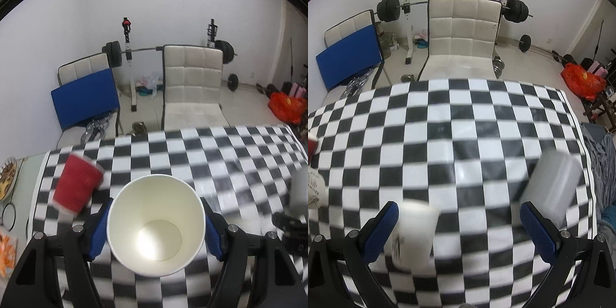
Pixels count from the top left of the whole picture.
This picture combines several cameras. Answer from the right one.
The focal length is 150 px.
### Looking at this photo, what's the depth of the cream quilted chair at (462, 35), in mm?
approx. 645 mm

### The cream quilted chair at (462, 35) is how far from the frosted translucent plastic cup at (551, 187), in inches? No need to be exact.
approx. 35 in

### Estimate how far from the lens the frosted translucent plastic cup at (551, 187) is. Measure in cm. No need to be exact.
approx. 17 cm

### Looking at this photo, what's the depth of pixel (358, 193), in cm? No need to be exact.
approx. 19 cm

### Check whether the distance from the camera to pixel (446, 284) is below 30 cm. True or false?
true

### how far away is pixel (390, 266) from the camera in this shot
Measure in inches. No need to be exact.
approx. 6 in

